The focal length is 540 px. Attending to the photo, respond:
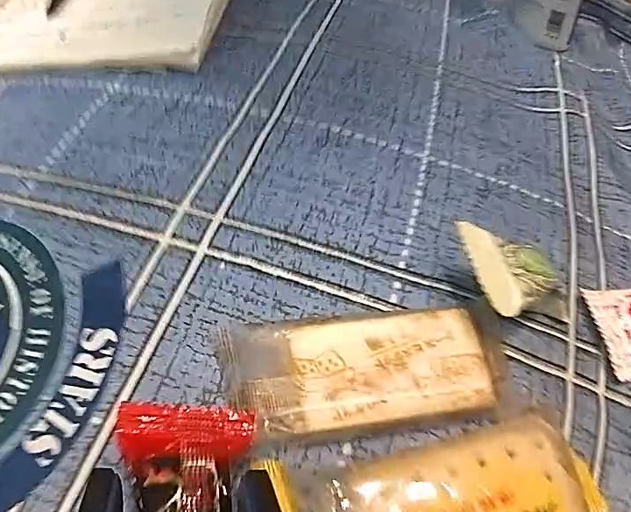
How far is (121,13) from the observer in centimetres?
29.0

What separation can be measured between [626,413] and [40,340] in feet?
0.678

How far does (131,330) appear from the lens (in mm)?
167

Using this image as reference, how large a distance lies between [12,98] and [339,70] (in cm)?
17.0

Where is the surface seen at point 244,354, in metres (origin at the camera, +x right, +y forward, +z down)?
(-0.022, 0.163, 0.030)

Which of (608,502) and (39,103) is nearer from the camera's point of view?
(608,502)

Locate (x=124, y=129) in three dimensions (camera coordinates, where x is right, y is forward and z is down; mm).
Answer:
(-83, 229, -59)

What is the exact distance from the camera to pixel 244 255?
19.0cm

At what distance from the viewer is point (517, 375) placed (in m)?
0.171

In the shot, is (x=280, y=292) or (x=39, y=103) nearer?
(x=280, y=292)

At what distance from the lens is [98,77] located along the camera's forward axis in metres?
0.257

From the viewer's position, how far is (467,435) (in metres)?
0.139

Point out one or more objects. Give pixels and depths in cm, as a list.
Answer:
- pale biscuit packet (369, 381): 15.4 cm
- small green-white packet (509, 276): 16.4 cm

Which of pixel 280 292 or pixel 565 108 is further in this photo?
pixel 565 108

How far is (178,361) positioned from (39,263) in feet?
0.226

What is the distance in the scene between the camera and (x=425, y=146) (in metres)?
0.236

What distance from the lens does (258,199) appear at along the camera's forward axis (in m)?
0.207

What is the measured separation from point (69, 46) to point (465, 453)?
11.00 inches
